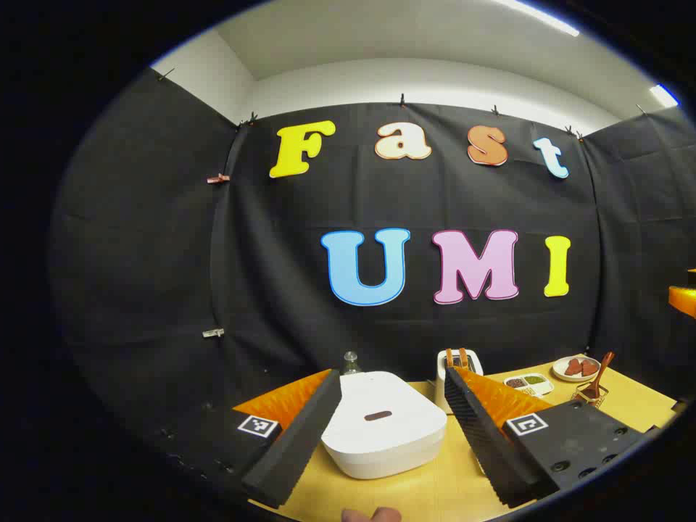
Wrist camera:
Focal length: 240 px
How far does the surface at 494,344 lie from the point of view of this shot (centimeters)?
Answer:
71.5 centimeters
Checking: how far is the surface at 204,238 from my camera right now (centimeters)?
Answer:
86.4 centimeters
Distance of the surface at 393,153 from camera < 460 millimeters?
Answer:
no
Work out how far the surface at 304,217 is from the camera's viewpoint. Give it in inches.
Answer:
34.5 inches
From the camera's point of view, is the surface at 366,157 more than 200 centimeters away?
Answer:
no
